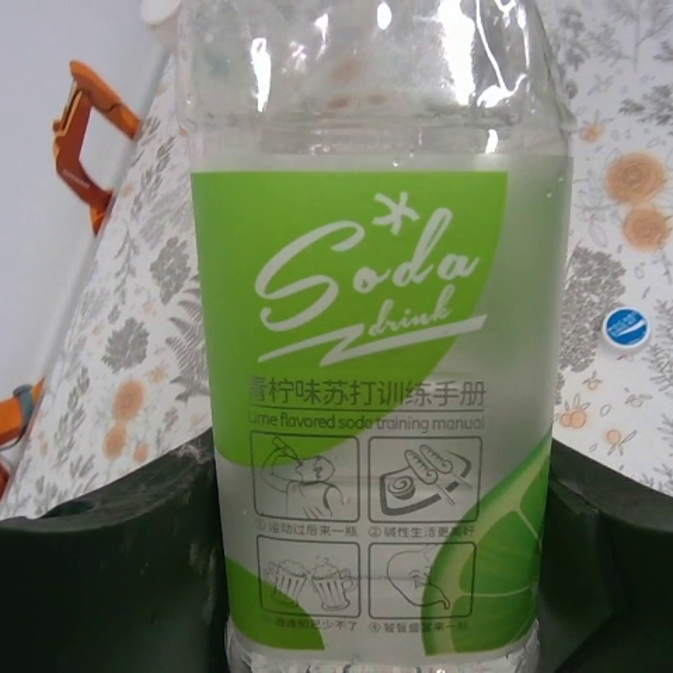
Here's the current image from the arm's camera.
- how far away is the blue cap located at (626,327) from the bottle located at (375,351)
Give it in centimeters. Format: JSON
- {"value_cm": 32.4}
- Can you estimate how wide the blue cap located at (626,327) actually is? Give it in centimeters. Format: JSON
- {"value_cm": 2.8}
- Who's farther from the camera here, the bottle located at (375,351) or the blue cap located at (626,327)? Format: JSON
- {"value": "blue cap"}
